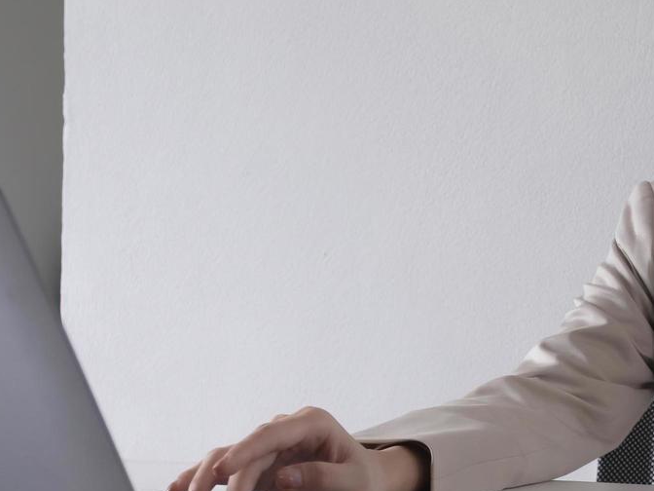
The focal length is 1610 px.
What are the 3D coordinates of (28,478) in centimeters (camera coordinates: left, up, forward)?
(15, -11, 79)

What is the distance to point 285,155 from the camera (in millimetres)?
2315

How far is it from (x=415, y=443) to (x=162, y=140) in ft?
4.22

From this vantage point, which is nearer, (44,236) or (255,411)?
(255,411)

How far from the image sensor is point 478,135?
2182 millimetres

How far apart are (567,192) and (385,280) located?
0.29m

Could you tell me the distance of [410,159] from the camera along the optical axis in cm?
223

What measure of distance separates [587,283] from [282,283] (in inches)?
23.8

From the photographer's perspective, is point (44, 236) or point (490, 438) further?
point (44, 236)

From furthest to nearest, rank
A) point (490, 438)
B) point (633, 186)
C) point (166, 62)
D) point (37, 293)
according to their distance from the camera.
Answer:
point (166, 62)
point (633, 186)
point (490, 438)
point (37, 293)

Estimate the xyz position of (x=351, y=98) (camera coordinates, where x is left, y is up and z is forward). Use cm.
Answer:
(-4, 21, 227)

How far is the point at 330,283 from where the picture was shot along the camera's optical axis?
7.51 ft

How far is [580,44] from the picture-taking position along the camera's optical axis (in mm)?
2110

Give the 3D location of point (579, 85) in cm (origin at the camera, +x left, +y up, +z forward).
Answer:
(-33, 21, 211)

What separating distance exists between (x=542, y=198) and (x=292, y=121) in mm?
392

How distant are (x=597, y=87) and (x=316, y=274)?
486 mm

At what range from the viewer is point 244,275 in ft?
7.70

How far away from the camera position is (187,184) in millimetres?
2391

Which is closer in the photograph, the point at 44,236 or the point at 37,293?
the point at 37,293

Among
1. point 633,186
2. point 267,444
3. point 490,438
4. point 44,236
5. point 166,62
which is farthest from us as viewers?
point 44,236

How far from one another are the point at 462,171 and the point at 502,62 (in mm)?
158

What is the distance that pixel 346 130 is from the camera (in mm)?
2275

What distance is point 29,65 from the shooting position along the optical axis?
3.68 meters
